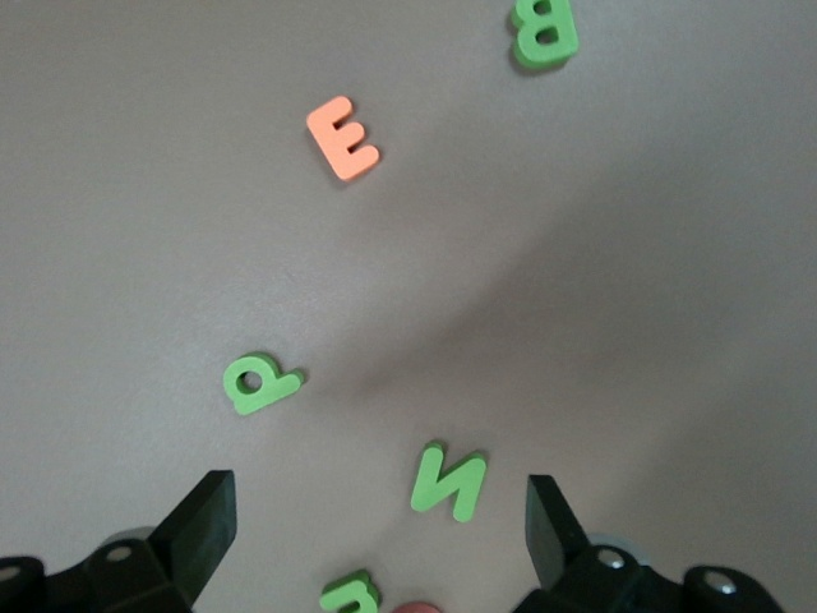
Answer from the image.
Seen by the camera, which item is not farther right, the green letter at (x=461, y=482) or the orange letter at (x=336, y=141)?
the orange letter
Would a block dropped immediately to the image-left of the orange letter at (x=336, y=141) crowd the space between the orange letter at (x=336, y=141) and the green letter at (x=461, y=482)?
no
